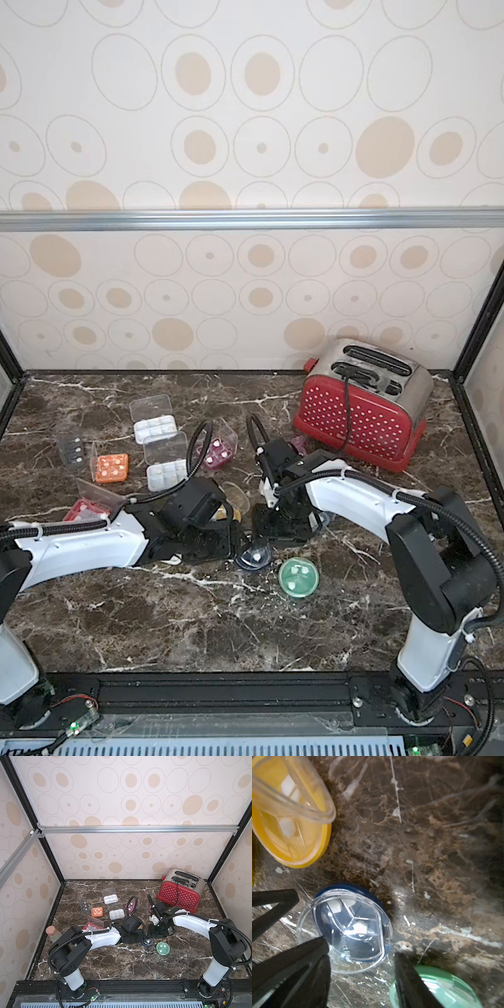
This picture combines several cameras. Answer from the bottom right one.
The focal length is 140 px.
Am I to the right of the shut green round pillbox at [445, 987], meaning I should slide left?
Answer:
No
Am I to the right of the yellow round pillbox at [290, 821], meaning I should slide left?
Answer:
Yes
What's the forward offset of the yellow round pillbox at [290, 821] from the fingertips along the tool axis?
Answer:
I'd say 5.8 centimetres.
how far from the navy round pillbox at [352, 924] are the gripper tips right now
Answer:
My estimate: 3.9 centimetres.
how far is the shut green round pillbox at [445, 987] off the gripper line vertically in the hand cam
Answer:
That's 2.9 centimetres down, gripper frame.
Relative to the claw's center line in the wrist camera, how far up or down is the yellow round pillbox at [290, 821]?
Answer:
Moving 7.7 centimetres up aligns it.
